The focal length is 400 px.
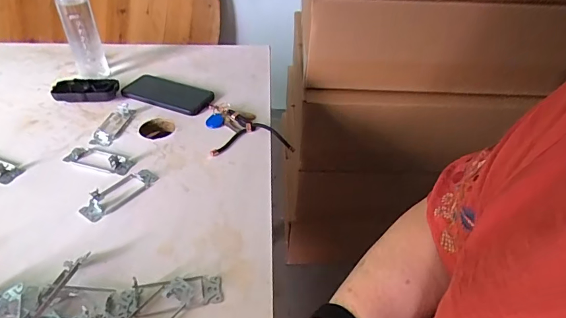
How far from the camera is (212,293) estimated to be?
1.404 feet

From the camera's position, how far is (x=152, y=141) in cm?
63.1

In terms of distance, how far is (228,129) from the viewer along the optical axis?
65.2 cm

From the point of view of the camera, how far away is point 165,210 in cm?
52.4

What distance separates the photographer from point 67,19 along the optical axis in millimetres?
705

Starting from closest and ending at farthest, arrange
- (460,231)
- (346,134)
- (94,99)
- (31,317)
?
(460,231), (31,317), (94,99), (346,134)

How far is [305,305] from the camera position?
1198mm

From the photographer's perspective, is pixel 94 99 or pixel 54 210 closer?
pixel 54 210

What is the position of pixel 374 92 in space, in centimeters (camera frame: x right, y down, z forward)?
(20.1, -14.6, 86.9)

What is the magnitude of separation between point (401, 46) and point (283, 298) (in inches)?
31.54

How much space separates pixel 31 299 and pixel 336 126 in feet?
2.193

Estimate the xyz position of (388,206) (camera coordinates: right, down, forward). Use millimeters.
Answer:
(298, 135, 1113)

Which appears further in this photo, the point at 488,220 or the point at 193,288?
the point at 193,288

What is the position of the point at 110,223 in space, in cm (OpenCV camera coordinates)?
(-21.8, 8.1, 50.0)

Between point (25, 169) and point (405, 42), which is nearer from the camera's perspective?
point (25, 169)

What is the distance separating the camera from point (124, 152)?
2.036ft

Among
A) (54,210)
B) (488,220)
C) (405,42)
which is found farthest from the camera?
(405,42)

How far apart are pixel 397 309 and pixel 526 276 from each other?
0.559 feet

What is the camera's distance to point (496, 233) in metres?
0.252

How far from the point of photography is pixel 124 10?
1471mm

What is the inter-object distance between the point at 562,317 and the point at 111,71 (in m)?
0.825

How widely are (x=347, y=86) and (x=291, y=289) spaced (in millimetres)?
674

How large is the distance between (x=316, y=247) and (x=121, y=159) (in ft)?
2.476
